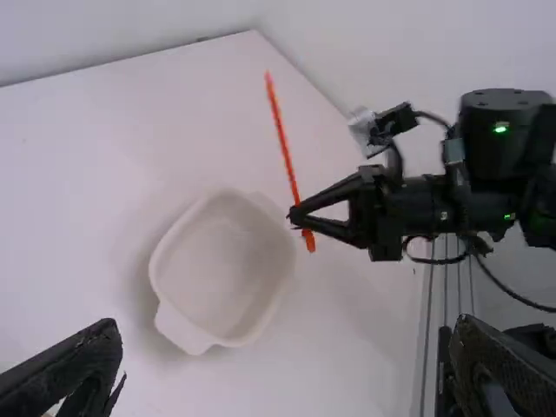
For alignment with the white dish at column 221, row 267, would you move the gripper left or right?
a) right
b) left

b) left

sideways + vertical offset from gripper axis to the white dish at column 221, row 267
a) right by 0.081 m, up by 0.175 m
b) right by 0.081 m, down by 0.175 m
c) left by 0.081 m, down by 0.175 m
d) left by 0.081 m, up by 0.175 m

c) left by 0.081 m, down by 0.175 m

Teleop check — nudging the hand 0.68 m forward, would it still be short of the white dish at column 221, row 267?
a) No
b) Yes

a) No

